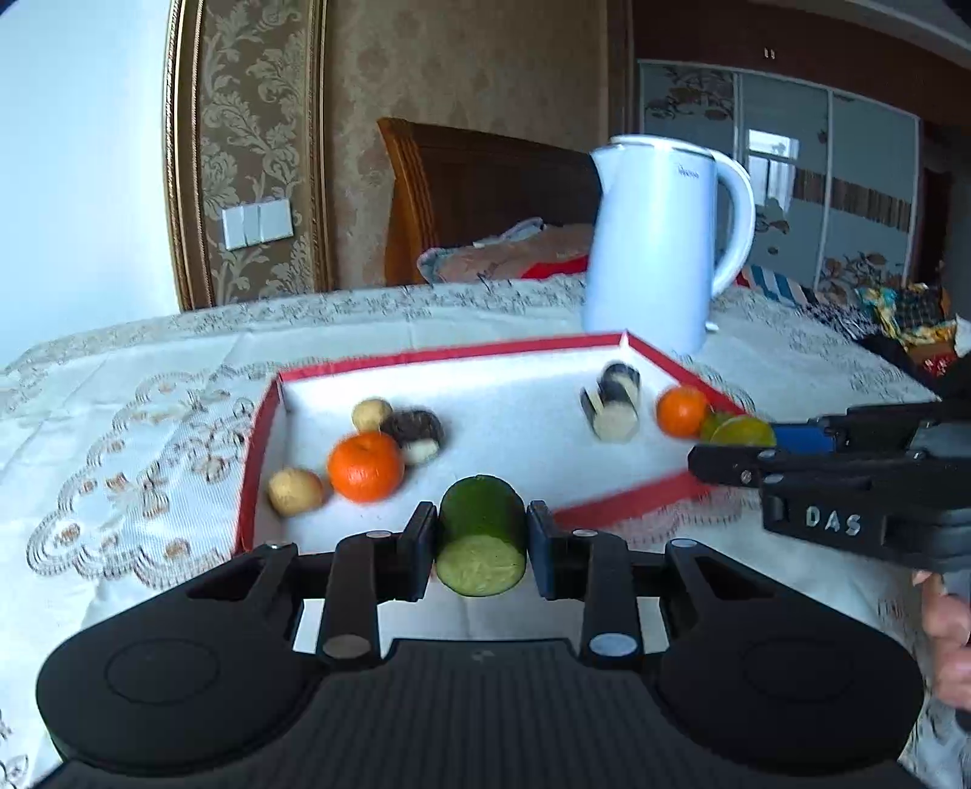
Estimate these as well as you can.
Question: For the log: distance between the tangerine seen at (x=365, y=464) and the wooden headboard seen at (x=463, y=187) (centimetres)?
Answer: ~130 cm.

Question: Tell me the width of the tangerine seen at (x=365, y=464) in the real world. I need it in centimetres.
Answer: ~4 cm.

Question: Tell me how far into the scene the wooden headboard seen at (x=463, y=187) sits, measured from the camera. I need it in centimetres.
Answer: ~133 cm.

